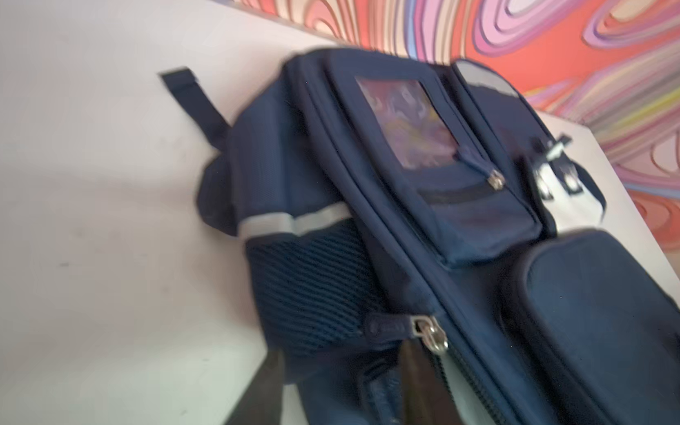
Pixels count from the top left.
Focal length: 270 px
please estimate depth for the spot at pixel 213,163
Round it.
0.20 m or so.

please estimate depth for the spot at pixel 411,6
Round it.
0.38 m or so.

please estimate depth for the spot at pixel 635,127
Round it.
0.63 m or so.

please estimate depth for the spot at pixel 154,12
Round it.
0.25 m or so.

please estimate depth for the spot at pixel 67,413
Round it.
0.13 m or so.

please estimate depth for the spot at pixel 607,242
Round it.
0.21 m or so.

